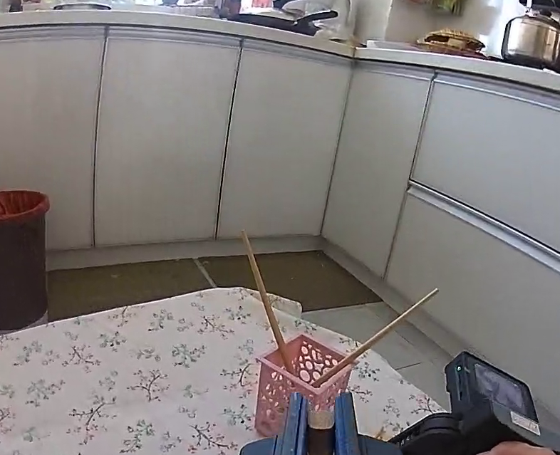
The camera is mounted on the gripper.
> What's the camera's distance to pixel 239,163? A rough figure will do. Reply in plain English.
Measured from the camera, pixel 239,163 is 136cm away.
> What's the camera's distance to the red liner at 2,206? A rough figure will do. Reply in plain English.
Measured from the camera, the red liner at 2,206 is 100cm away.
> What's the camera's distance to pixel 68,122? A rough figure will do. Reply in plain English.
Measured from the camera, pixel 68,122 is 108cm away.
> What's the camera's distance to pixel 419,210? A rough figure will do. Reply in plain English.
Measured from the camera, pixel 419,210 is 115cm away.
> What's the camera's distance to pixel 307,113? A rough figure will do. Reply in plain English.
Measured from the camera, pixel 307,113 is 139cm away.
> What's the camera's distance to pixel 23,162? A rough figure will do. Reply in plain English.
Measured from the camera, pixel 23,162 is 106cm away.
